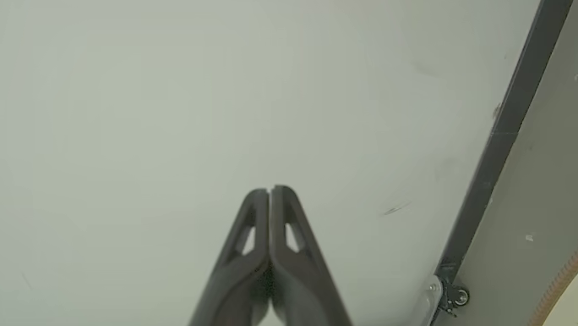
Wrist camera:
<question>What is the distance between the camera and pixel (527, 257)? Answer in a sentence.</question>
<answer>Pixel (527, 257) lies at roughly 0.661 m from the camera.</answer>
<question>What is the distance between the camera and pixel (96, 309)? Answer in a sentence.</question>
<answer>Pixel (96, 309) lies at roughly 0.759 m from the camera.</answer>
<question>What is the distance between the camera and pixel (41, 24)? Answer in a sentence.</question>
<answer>Pixel (41, 24) lies at roughly 0.476 m from the camera.</answer>
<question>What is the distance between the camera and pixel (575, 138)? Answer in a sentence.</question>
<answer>Pixel (575, 138) lies at roughly 0.574 m from the camera.</answer>
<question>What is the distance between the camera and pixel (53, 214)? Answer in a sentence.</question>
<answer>Pixel (53, 214) lies at roughly 0.627 m from the camera.</answer>
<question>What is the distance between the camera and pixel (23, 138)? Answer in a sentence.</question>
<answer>Pixel (23, 138) lies at roughly 0.549 m from the camera.</answer>
